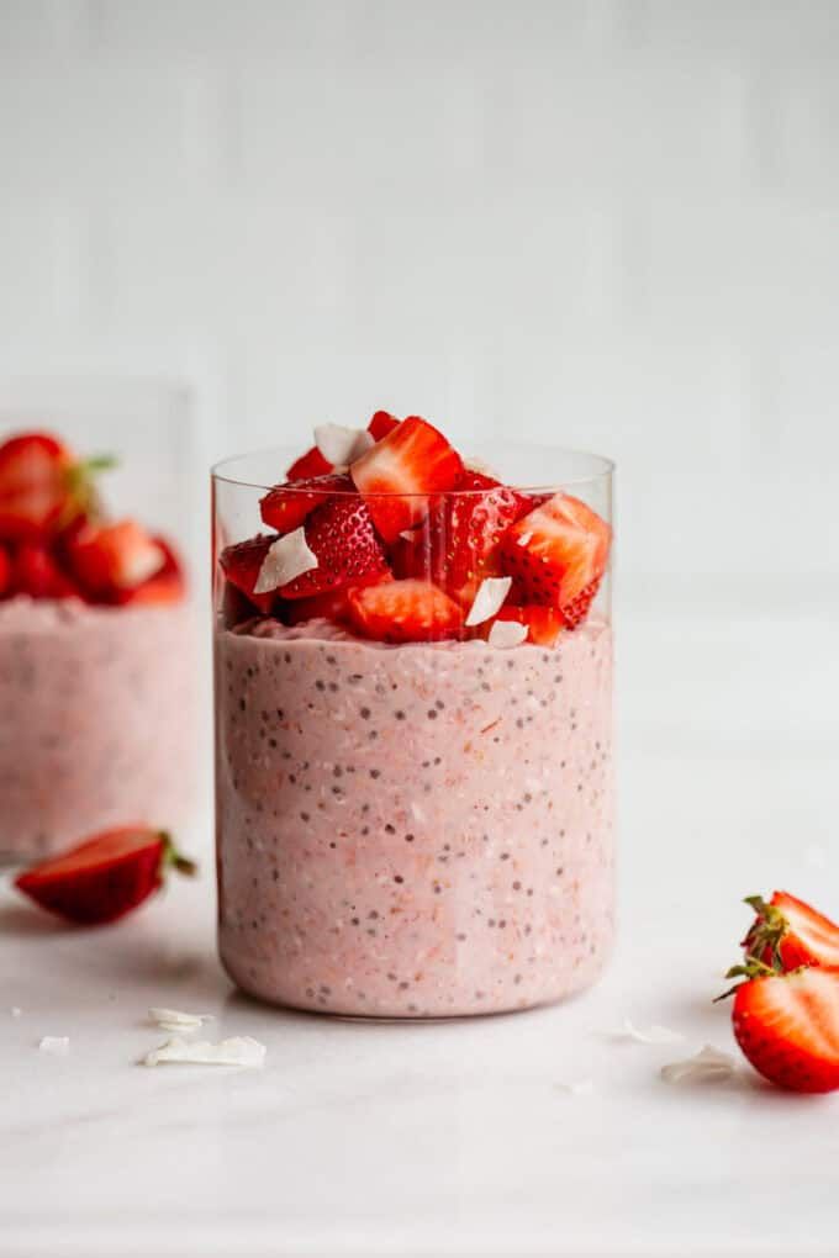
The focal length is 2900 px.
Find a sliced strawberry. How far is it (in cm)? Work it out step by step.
Pixel: (104, 875)
Endpoints: (30, 897), (178, 854)
Size in pixels = √((178 - 30)² + (897 - 854)²) = 154 px
Actual size ≈ 3.2 cm
Distance = focal length × actual size / size in pixels = 2900 × 3.2 / 154 = 60.3 cm
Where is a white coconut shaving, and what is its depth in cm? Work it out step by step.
Pixel: (207, 1052)
Endpoints: (146, 1053), (265, 1051)
Size in pixels = √((265 - 146)² + (1053 - 1051)²) = 119 px
Actual size ≈ 2.2 cm
Distance = focal length × actual size / size in pixels = 2900 × 2.2 / 119 = 53.6 cm
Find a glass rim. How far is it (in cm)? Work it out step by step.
Pixel: (474, 464)
Endpoints: (210, 476), (615, 468)
Size in pixels = √((615 - 210)² + (476 - 468)²) = 405 px
Actual size ≈ 7.7 cm
Distance = focal length × actual size / size in pixels = 2900 × 7.7 / 405 = 55.1 cm
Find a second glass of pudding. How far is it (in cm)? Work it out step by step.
Pixel: (415, 752)
Endpoints: (400, 1014), (436, 496)
Size in pixels = √((436 - 400)² + (1014 - 496)²) = 519 px
Actual size ≈ 9.5 cm
Distance = focal length × actual size / size in pixels = 2900 × 9.5 / 519 = 53.1 cm
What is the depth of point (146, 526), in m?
0.675
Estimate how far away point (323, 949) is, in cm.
53.3
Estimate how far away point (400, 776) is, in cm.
52.4
